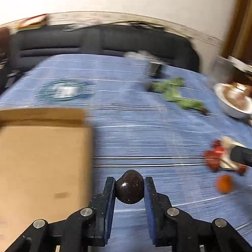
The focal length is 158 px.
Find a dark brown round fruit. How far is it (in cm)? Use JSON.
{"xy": [129, 189], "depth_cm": 11.1}
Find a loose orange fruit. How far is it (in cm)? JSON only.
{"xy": [224, 183], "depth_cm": 21.7}
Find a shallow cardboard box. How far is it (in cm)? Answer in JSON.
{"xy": [27, 173], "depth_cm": 18.9}
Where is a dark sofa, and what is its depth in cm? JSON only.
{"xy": [104, 42], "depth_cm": 109.3}
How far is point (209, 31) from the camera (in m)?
1.172
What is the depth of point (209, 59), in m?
1.357
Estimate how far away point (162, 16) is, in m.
1.123
